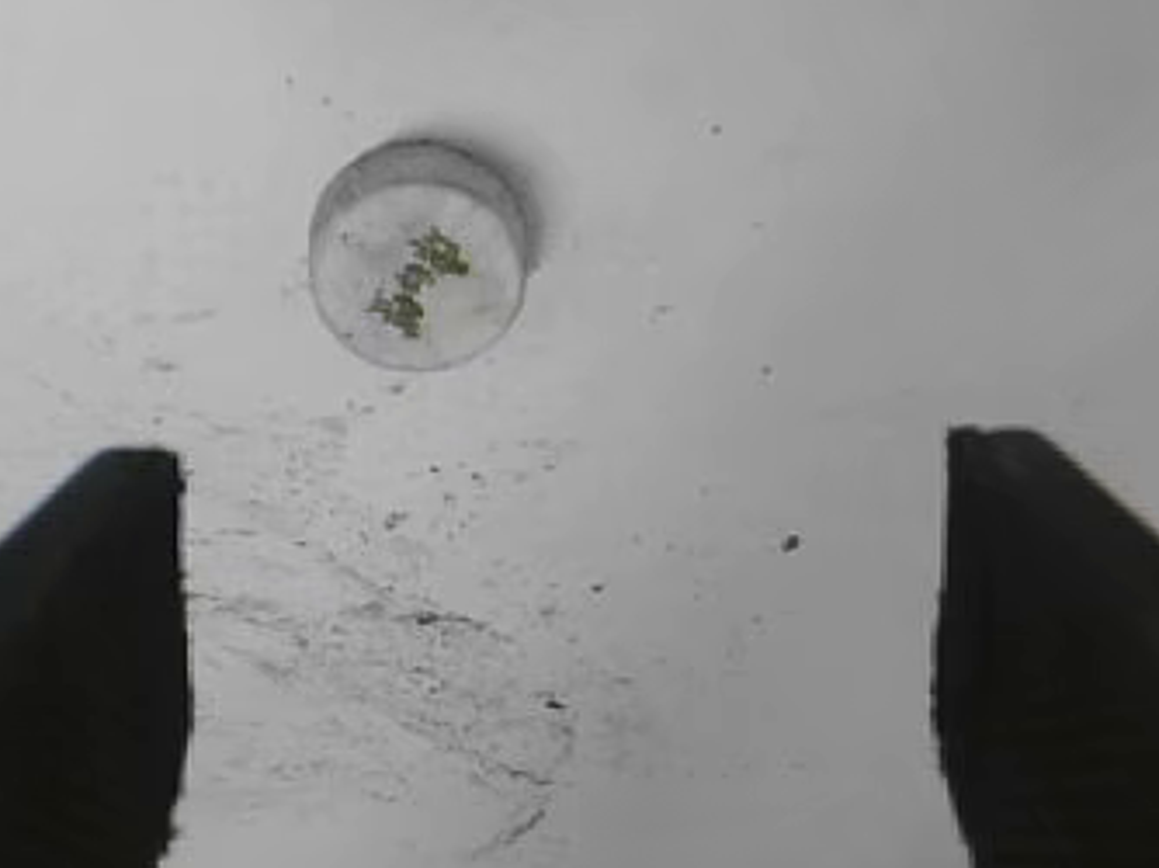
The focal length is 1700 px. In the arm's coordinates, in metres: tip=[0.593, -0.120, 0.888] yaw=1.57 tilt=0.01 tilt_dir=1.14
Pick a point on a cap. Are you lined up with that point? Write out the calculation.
Cap: at (418, 255)
Going straight down, the gripper lands at: (547, 52)
Offset right in the image ≈ -0.017 m
Offset up in the image ≈ -0.024 m
Image right, in the arm's axes = (cos(yaw), sin(yaw)) = (cos(1.57), sin(1.57)) = (0.001, 1.000)
Image up, in the arm's axes = (-sin(yaw), cos(yaw)) = (-1.000, 0.001)
Move = offset right × image right + offset up × image up = -0.017 × (0.001, 1.000) + (-0.024) × (-1.000, 0.001) = (0.024, -0.017) m
Goal = tip + move = (0.593, -0.120) + (0.024, -0.017) = (0.617, -0.137) m
Length of the move = √(0.024² + (-0.017)²) = 0.029 m
Lined up (within 0.02 m)? 0.029 ≥ 0.02, so no
